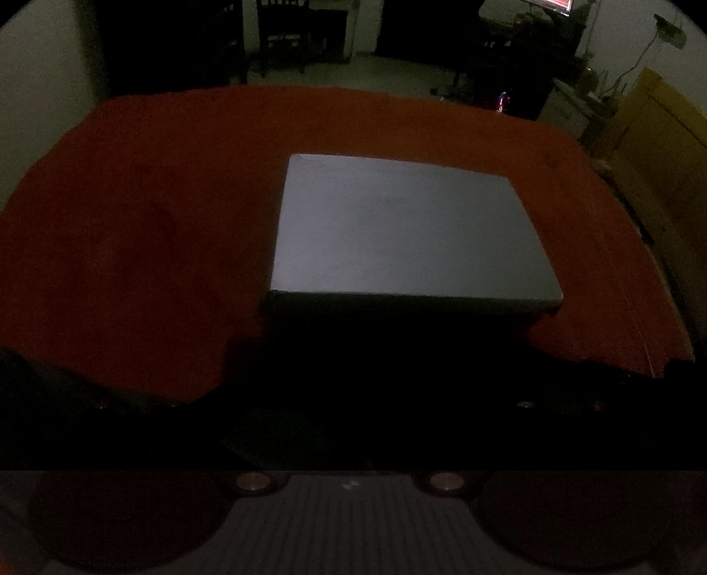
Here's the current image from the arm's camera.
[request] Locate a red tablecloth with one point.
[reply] (132, 243)
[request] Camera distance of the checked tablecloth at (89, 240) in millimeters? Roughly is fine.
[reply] not in this picture
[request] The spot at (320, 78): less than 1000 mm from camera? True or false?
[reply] false
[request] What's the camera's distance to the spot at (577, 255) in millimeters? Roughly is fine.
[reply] 599
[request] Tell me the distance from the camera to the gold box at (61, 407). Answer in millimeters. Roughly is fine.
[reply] not visible
